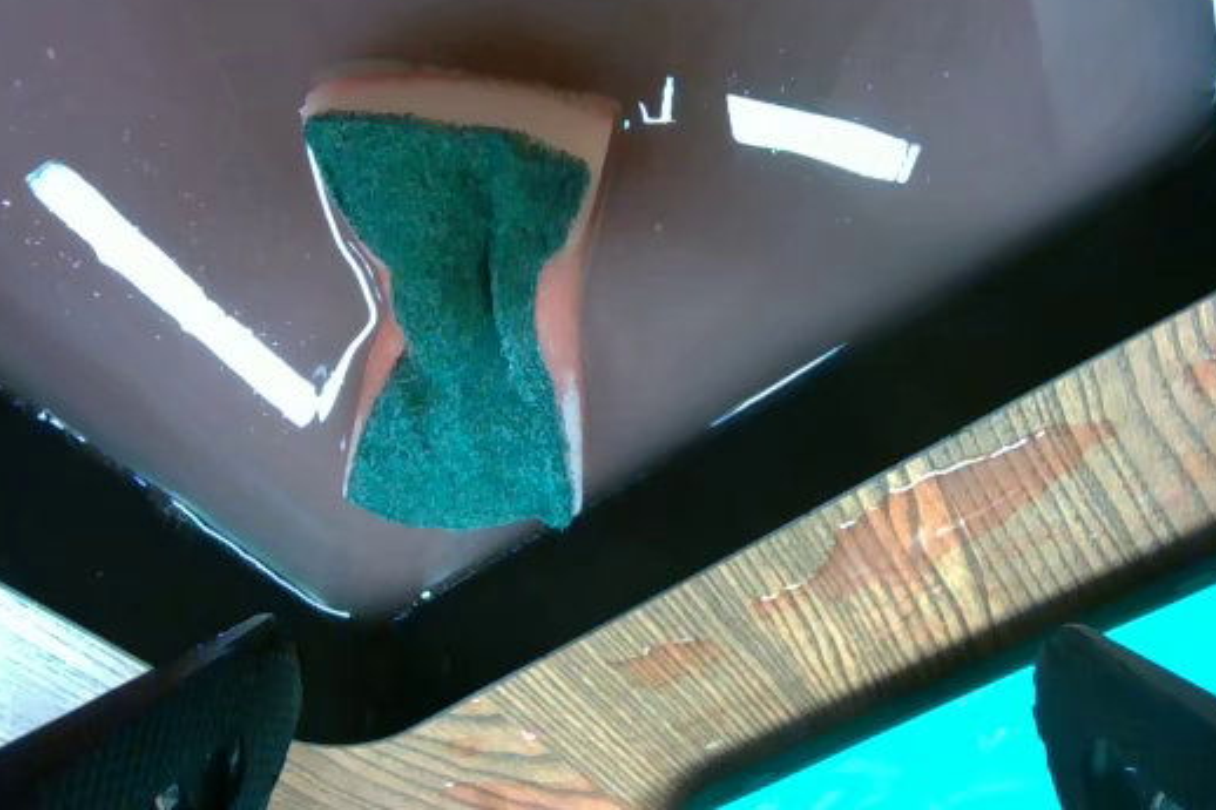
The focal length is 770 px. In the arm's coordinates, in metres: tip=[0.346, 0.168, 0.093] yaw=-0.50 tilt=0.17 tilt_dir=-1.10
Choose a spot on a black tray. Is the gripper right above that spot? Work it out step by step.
Black tray: at (26, 505)
Where the gripper would land: (607, 321)
Gap right in the picture ≈ -0.125 m
Gap up in the picture ≈ -0.026 m
Picture right, in the arm's axes = (cos(yaw), sin(yaw)) = (cos(-0.50), sin(-0.50)) = (0.878, -0.479)
Picture up, in the arm's axes = (-sin(yaw), cos(yaw)) = (0.479, 0.878)
Move = gap right · picture right + gap up · picture up = -0.125 · (0.878, -0.479) + (-0.026) · (0.479, 0.878) = (-0.122, 0.037) m
Goal = tip + move = (0.346, 0.168) + (-0.122, 0.037) = (0.224, 0.205) m
Length of the move = √((-0.122)² + 0.037²) = 0.127 m
Lined up (within 0.02 m)? 0.127 ≥ 0.02, so no
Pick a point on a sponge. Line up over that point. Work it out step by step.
Sponge: at (461, 156)
Where the gripper would land: (607, 321)
Gap right in the picture ≈ -0.025 m
Gap up in the picture ≈ 0.047 m
Picture right, in the arm's axes = (cos(yaw), sin(yaw)) = (cos(-0.50), sin(-0.50)) = (0.878, -0.479)
Picture up, in the arm's axes = (-sin(yaw), cos(yaw)) = (0.479, 0.878)
Move = gap right · picture right + gap up · picture up = -0.025 · (0.878, -0.479) + 0.047 · (0.479, 0.878) = (0.001, 0.053) m
Goal = tip + move = (0.346, 0.168) + (0.001, 0.053) = (0.347, 0.221) m
Length of the move = √(0.001² + 0.053²) = 0.053 m
Lined up already (within 0.02 m)? 0.053 ≥ 0.02, so no
